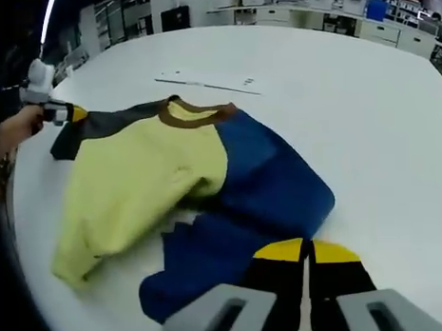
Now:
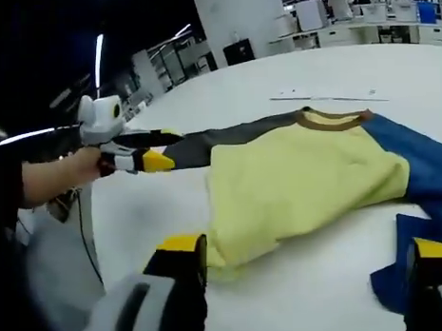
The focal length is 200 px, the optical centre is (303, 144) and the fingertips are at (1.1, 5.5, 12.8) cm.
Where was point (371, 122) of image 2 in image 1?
[228, 119]
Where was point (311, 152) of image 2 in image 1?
[151, 153]
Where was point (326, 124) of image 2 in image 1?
[182, 119]
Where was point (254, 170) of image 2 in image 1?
[101, 168]
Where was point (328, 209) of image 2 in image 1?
[140, 219]
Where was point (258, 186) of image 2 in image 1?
[100, 188]
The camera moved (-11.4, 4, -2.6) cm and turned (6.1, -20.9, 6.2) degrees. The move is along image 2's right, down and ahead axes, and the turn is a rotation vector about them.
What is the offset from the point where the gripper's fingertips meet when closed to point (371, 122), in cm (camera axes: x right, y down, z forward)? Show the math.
Match in image 1: (228, 119)
Lens distortion: too large to triangulate
Estimated depth ≈ 29.5 cm
Right of the camera ≈ 10.5 cm
Down from the camera ≈ -3.5 cm
Offset = (right, down, depth) - fingertips = (10.5, -3.5, 29.5) - (1.1, 5.5, 12.8) = (9.4, -9.0, 16.7) cm
Between the fingers? no
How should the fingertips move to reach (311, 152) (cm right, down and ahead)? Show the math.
Match in image 1: (151, 153)
Lens distortion: too large to triangulate
Estimated depth ≈ 27.4 cm
Right of the camera = (x - centre x) × depth / focal length = (311 - 303) × 27.4 / 200 = 1.1 cm
Down from the camera = (y - centre y) × depth / focal length = (152 - 144) × 27.4 / 200 = 1.1 cm
Offset = (right, down, depth) - fingertips = (1.1, 1.1, 27.4) - (1.1, 5.5, 12.8) = (0.0, -4.4, 14.6) cm
Between the fingers? no
